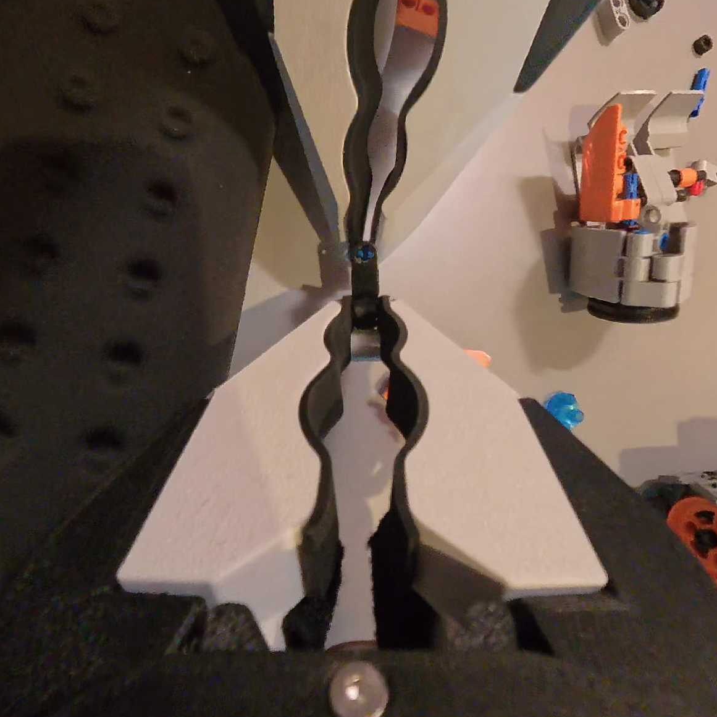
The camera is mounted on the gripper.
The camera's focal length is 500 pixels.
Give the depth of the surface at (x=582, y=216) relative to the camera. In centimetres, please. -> Roughly 19.0 centimetres.
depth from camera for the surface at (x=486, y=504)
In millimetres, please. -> Depth: 74 millimetres.
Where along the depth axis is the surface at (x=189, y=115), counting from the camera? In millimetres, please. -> The depth is 133 millimetres.
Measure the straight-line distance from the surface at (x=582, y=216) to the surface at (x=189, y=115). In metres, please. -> About 0.145 metres, straight-line.
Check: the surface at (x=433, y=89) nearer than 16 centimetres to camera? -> yes
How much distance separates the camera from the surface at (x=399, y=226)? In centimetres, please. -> Roughly 14.3 centimetres from the viewpoint.
